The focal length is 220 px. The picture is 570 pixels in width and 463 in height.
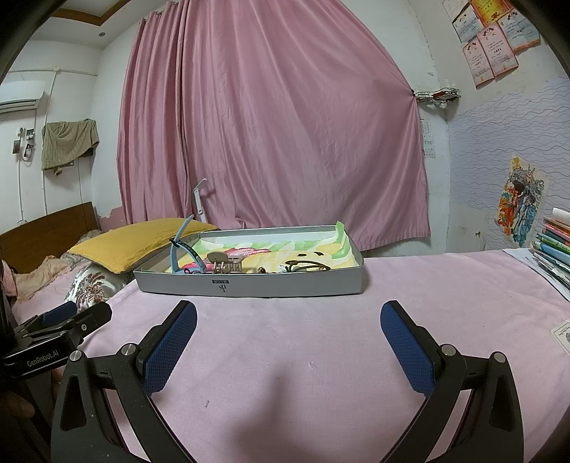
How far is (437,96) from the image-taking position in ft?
2.998

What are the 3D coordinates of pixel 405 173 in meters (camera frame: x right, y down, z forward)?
(0.744, -0.417, 1.180)

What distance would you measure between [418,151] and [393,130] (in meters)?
0.216

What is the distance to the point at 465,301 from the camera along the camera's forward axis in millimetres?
204

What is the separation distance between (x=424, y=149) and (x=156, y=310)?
156.4 cm

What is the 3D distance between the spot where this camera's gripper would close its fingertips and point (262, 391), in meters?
0.087

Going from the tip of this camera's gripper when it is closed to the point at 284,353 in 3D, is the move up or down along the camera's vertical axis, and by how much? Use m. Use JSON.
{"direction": "down", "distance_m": 0.068}

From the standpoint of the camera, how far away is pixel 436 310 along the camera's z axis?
0.676 feet

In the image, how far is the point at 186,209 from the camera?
4.953 feet

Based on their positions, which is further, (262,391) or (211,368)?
(211,368)

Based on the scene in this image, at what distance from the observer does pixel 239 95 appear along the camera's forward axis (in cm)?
123.6

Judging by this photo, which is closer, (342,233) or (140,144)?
(342,233)

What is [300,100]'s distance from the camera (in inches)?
45.37

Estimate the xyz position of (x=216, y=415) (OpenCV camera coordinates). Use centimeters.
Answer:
(-5.2, 13.1, 11.8)

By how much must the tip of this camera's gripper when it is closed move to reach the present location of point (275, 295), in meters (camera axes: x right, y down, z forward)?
(-0.015, 0.034, 0.144)

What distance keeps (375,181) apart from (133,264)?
51.36 inches

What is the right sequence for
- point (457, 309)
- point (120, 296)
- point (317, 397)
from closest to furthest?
point (317, 397), point (457, 309), point (120, 296)

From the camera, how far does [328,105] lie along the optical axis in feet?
3.718

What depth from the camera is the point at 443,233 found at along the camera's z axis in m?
1.267

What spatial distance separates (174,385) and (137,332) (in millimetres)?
105

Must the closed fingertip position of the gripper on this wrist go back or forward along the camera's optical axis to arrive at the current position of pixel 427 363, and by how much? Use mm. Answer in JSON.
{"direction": "back", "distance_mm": 72}

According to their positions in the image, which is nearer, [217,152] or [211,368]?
[211,368]

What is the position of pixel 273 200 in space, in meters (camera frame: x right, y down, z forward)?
(-0.089, -0.262, 1.429)

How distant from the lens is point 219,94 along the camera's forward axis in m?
1.231

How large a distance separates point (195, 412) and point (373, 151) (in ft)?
4.557

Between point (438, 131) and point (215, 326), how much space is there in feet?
5.310

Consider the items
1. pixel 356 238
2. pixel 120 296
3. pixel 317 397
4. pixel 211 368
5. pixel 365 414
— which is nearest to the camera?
pixel 365 414
